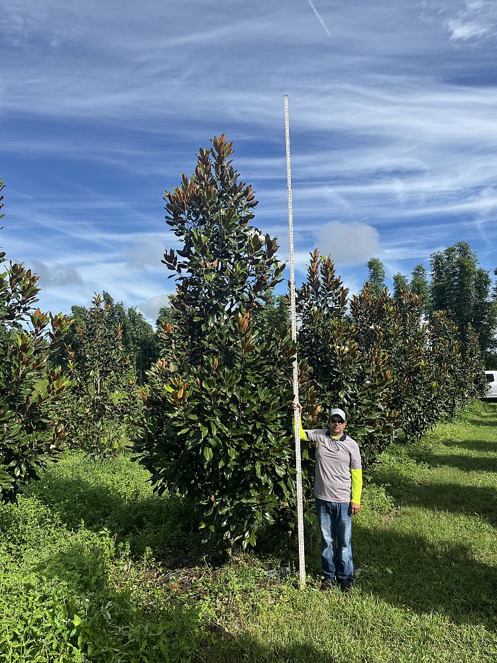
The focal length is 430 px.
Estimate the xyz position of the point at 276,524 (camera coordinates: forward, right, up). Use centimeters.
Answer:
(566, 37, -251)

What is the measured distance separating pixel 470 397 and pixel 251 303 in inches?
884

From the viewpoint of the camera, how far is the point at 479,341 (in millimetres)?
34844

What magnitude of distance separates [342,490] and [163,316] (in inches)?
1329

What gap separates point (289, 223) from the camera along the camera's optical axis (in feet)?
17.4

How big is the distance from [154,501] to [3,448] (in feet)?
8.61

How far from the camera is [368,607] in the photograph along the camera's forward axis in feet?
14.1

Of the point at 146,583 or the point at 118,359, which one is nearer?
the point at 146,583

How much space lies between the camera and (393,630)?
3971 mm

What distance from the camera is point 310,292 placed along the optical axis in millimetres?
8125

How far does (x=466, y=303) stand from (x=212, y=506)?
35.0 meters

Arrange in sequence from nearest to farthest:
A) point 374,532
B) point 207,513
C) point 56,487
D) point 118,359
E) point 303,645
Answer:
point 303,645
point 207,513
point 374,532
point 56,487
point 118,359

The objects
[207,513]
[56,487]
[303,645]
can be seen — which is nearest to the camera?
[303,645]

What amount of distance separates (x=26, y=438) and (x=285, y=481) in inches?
124

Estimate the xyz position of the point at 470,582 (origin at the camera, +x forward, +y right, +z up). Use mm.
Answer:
(4918, 2524, -2848)

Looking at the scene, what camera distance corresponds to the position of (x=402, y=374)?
1269cm

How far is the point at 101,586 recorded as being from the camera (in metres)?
4.25

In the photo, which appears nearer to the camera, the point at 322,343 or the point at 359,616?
the point at 359,616

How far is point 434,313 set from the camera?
22.7 meters

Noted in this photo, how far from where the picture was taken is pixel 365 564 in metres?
5.34

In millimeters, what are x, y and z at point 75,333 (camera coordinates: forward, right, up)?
(12086, -4816, -65)

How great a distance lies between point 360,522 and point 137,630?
13.5 feet

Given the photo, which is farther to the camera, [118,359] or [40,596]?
[118,359]
